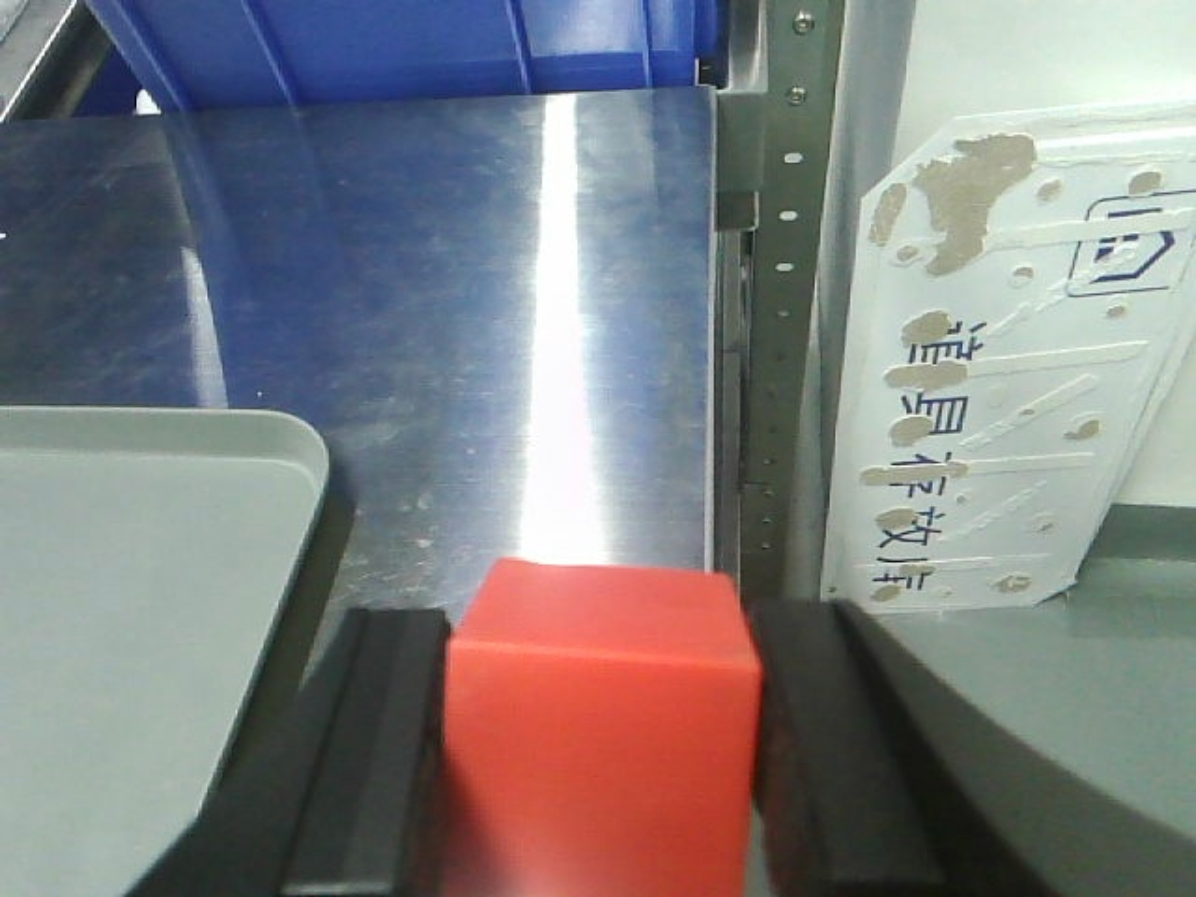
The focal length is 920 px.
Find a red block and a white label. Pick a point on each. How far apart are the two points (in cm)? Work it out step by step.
Red block: pixel (610, 643), depth ≈ 9.9 cm
White label: pixel (1011, 374), depth ≈ 87.6 cm
Gap across the image ≈ 39.1 cm
Depth gap = 87.6 - 9.9 = 77.7 cm
Distance = √(gap across the image² + depth gap²) = √(39.1² + 77.7²) = 87.0 cm
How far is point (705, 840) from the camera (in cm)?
9.8
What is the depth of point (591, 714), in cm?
9.7
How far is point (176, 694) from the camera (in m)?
0.28
